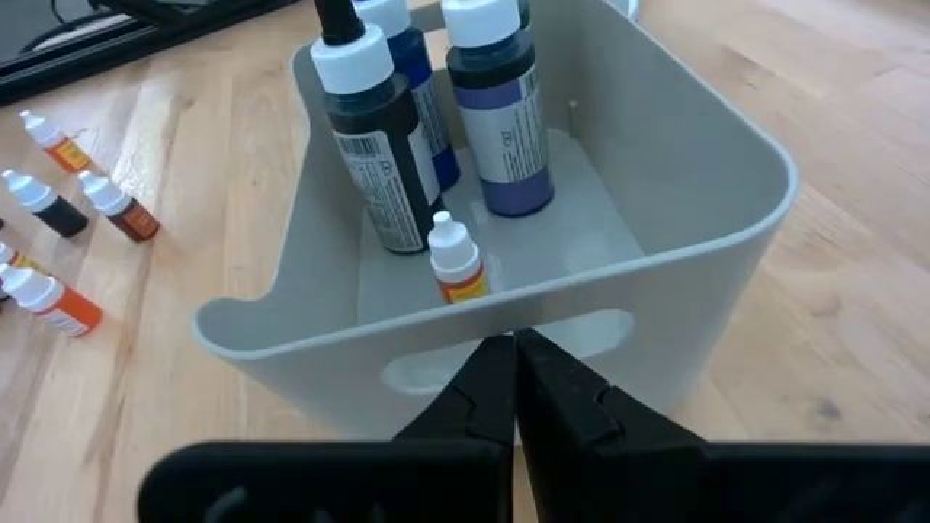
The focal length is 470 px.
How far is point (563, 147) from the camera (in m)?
0.262
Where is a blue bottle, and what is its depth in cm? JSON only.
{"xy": [411, 53], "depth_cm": 21.3}
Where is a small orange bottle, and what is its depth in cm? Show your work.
Pixel: (39, 292)
Edge pixels: (37, 315), (57, 281)
Apparent span = sqrt((57 - 37)^2 + (315 - 281)^2) = 39 px
Real span: about 1.9 cm
Depth = focal length * real span / apparent span = 470 * 1.9 / 39 = 22.9 cm
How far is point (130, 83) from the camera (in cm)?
46.3
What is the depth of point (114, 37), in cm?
50.7
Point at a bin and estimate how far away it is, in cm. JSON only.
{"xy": [621, 268], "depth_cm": 9.6}
